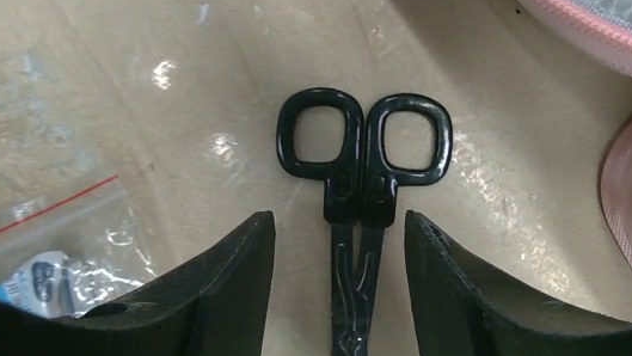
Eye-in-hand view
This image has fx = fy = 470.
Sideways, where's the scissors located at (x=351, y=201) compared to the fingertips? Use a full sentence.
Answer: Measured sideways from the fingers, the position of the scissors located at (x=351, y=201) is 0.5 cm to the right.
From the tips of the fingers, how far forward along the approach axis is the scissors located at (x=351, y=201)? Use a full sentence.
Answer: Moving straight along its axis, the tool tip reaches the level of the scissors located at (x=351, y=201) after 1.7 cm.
